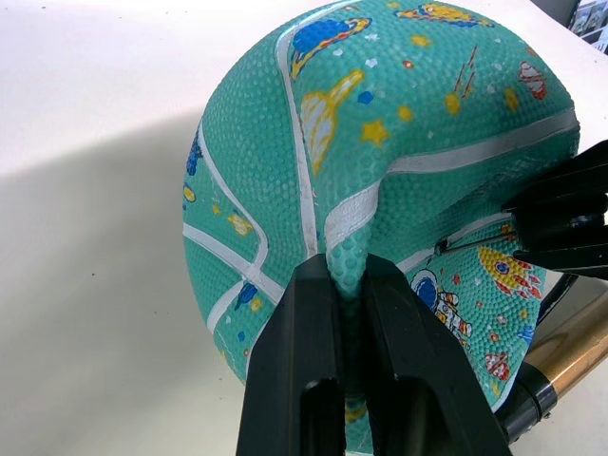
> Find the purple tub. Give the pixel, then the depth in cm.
I can't see the purple tub here.
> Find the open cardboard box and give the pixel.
No open cardboard box in view, so I can't say.
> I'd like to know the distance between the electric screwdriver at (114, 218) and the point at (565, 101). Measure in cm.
I can't find the electric screwdriver in this picture.
